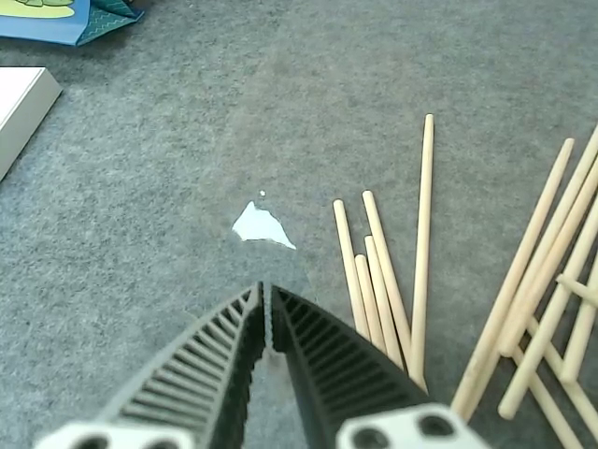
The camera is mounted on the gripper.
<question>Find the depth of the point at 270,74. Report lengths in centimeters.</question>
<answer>around 30.9 cm</answer>
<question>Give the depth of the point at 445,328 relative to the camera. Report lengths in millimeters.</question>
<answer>around 193 mm</answer>
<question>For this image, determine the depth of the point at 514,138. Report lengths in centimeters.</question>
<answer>around 24.1 cm</answer>
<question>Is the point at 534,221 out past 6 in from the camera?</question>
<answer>yep</answer>
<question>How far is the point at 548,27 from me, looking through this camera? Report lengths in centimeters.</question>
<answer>around 28.2 cm</answer>
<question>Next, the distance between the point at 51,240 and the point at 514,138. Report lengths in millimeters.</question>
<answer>around 283 mm</answer>
